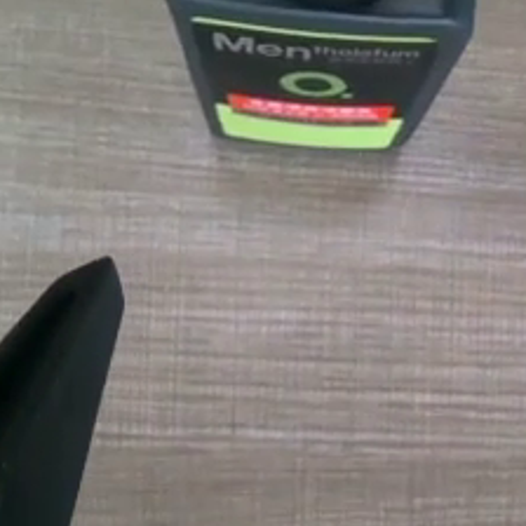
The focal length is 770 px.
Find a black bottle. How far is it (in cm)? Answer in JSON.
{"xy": [322, 15], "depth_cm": 14.7}
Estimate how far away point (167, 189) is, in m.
0.24
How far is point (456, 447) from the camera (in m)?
0.24
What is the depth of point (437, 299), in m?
0.25
